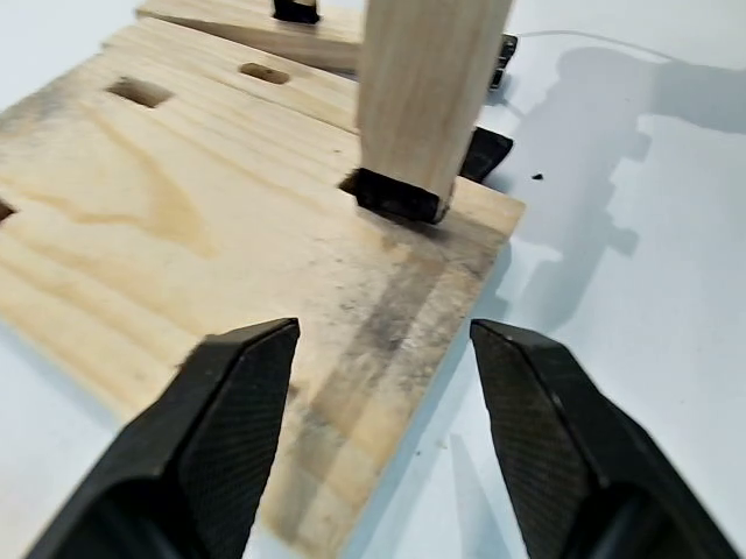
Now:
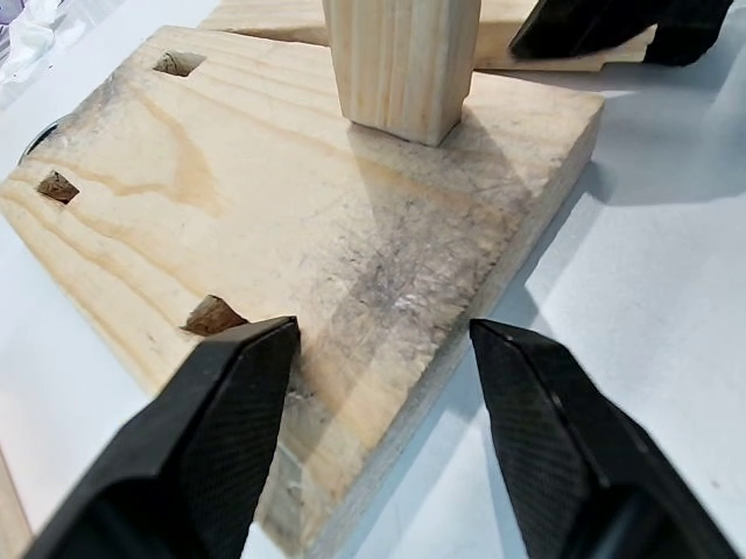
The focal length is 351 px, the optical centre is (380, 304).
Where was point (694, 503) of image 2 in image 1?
on the gripper
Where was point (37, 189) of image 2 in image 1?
out of view
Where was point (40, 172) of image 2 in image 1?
out of view
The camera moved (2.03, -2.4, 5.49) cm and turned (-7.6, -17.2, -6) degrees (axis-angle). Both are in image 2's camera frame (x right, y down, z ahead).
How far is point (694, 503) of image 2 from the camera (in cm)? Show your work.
In image 1: it moves with the camera, so can't triangulate
Depth by eye ≈ 5.1 cm
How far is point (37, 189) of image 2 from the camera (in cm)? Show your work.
In image 1: out of view, so can't triangulate
Depth by eye ≈ 16.8 cm
